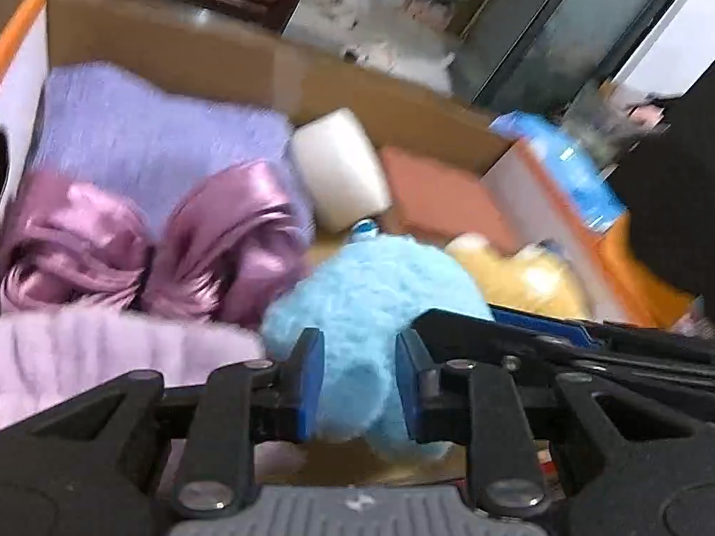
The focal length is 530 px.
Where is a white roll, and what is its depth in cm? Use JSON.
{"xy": [335, 158], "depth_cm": 26.8}
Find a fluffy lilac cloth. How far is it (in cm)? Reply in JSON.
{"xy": [142, 143], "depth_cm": 21.3}
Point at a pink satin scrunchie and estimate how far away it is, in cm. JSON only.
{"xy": [75, 245], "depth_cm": 15.4}
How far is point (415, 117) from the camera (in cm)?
33.2
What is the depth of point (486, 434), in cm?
8.0
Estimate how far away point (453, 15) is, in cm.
353.4
